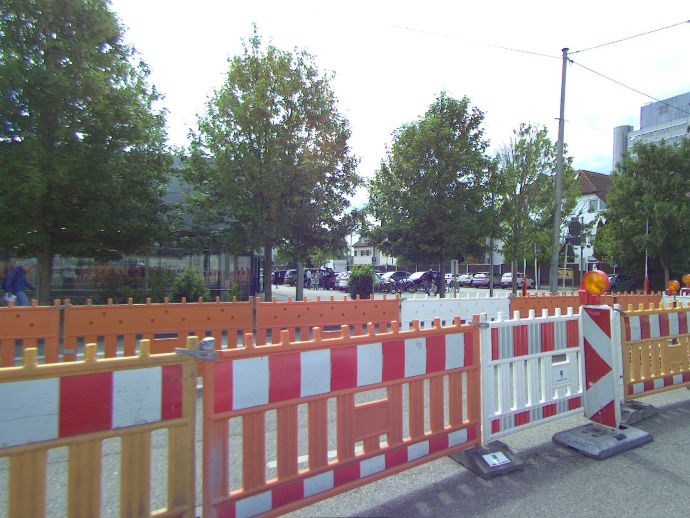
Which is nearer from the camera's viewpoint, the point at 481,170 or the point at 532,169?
the point at 481,170

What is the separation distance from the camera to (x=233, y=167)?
13.8m

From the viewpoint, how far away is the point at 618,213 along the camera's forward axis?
99.6 feet

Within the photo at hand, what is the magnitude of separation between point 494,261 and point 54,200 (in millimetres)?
42990

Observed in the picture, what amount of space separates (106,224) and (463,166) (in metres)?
11.9

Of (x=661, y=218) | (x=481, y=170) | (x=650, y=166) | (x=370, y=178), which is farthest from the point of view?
(x=650, y=166)

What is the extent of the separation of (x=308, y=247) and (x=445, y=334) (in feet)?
33.4

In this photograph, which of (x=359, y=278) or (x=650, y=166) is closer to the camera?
(x=359, y=278)

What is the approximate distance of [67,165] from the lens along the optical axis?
39.1 feet

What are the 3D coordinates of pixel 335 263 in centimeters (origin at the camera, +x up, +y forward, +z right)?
(-77, 7203, -158)

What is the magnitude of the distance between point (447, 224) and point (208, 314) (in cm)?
1130

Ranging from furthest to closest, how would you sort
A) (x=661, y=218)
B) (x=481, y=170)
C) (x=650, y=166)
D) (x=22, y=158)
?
(x=650, y=166) → (x=661, y=218) → (x=481, y=170) → (x=22, y=158)

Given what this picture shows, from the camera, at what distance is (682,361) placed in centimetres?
502

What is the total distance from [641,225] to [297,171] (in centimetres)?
2859

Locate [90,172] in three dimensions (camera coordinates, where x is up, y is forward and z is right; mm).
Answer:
(2482, 12988, -7635)

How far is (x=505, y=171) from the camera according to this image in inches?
666

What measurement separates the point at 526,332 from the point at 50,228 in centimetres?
1360

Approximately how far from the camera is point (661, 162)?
29030mm

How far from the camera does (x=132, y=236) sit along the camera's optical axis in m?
13.5

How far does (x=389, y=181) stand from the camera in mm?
17626

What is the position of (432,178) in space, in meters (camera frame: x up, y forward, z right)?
(3.14, 17.30, 3.59)

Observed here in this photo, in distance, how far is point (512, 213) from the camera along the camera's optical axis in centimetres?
1882

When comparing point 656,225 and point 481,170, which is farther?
point 656,225
